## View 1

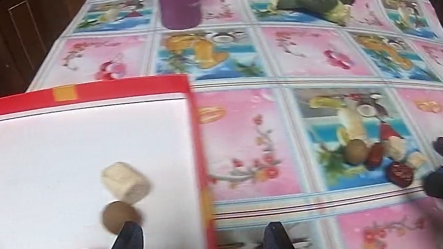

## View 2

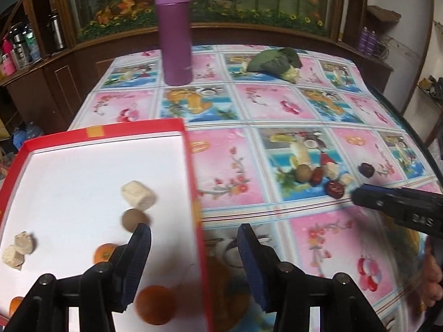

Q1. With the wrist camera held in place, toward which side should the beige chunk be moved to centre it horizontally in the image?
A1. right

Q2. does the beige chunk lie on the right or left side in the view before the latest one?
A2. left

